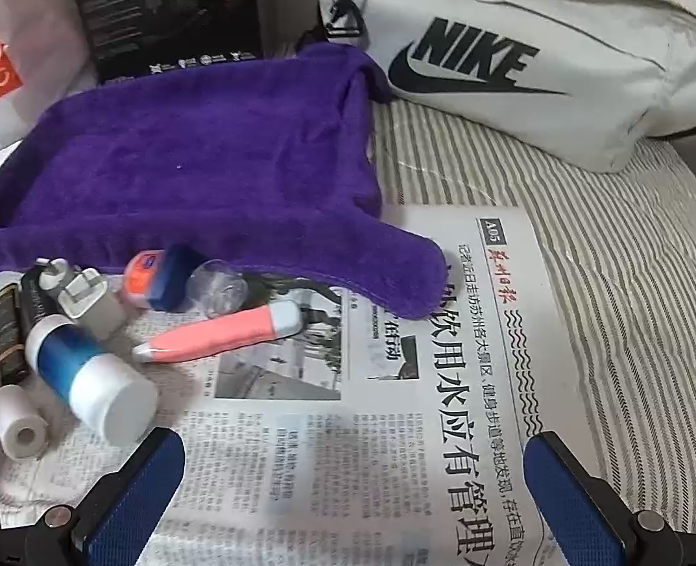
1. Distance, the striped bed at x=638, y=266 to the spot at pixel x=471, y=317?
Roughly 14.5 cm.
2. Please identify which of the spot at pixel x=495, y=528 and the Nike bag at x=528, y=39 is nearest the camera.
The spot at pixel x=495, y=528.
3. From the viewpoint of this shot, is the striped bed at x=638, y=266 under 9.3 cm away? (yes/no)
no
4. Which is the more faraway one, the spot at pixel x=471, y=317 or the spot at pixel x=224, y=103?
I'd go with the spot at pixel x=224, y=103.
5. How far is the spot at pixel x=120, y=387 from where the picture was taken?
Estimated at 14.3 cm.
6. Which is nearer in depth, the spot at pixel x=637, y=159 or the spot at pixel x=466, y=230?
Looks like the spot at pixel x=466, y=230.
